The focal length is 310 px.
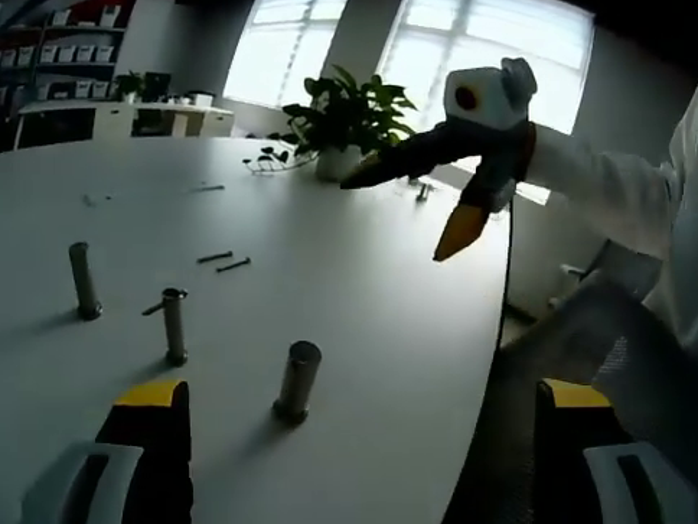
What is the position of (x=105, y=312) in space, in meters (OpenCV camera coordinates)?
(-0.219, 0.047, 0.208)

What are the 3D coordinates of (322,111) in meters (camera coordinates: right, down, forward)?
(-0.082, -0.447, 0.832)

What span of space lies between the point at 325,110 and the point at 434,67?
2002 millimetres

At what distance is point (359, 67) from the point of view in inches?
97.11

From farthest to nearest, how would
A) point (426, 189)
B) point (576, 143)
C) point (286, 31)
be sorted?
point (286, 31) → point (426, 189) → point (576, 143)

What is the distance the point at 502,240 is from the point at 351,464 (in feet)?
3.099

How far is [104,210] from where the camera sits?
0.353 m

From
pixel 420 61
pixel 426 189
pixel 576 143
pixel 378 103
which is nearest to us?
pixel 576 143

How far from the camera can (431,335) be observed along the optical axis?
1.113 ft

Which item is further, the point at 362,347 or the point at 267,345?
the point at 362,347

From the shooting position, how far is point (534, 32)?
63.69 inches

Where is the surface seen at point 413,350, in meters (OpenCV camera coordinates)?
(0.067, 0.092, 0.306)

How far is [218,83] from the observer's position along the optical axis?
3.658 metres

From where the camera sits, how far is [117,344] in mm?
188

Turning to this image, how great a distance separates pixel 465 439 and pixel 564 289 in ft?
7.858

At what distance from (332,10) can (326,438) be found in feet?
12.288

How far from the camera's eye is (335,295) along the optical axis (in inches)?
14.18

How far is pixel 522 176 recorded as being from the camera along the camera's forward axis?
271mm

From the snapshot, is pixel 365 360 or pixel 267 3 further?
pixel 267 3

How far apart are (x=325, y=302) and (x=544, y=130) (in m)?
0.300

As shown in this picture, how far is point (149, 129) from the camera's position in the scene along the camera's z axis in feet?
10.769

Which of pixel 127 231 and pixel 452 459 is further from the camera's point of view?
pixel 127 231

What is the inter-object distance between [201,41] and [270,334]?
224.06 inches
